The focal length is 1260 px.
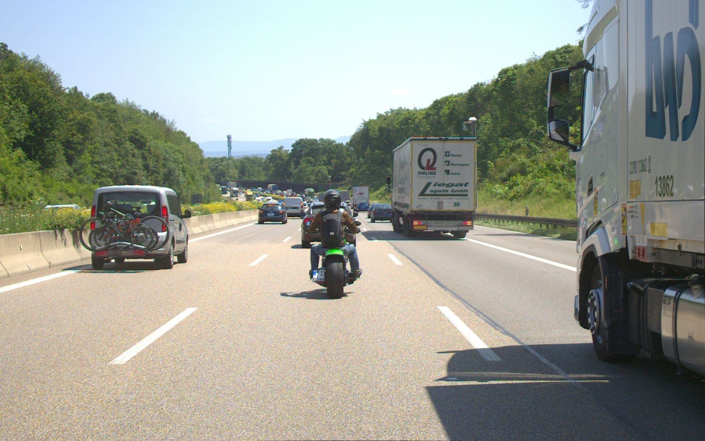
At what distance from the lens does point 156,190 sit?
26.6m

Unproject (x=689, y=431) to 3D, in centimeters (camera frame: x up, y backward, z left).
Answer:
(-139, -819, -221)

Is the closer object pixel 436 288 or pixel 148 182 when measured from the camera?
pixel 436 288

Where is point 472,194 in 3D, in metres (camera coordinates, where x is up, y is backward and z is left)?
(0.81, -48.34, -4.70)

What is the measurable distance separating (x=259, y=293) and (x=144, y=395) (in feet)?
32.8

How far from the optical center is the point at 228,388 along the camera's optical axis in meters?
9.81

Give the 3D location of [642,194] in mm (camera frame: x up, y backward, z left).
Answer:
(170, -10178, -2366)

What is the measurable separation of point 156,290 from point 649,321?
11.4 m

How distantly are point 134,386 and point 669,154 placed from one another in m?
4.49

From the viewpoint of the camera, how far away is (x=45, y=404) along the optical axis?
9.17 metres

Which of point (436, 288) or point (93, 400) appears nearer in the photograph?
point (93, 400)

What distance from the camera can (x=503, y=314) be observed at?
53.2 feet

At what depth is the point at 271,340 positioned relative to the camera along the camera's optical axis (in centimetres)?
1310

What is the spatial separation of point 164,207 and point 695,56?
62.8 ft

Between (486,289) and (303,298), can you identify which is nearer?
(303,298)

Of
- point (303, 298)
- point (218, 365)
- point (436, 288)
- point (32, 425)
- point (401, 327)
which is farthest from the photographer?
point (436, 288)

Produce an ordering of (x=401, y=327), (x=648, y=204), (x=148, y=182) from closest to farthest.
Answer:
(x=648, y=204), (x=401, y=327), (x=148, y=182)

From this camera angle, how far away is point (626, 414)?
8.70 meters

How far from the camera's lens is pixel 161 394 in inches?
378

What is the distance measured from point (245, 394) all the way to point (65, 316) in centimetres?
690

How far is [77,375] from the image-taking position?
10.6 metres

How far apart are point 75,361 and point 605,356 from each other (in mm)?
4945

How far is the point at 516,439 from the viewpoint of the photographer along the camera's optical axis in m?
7.91
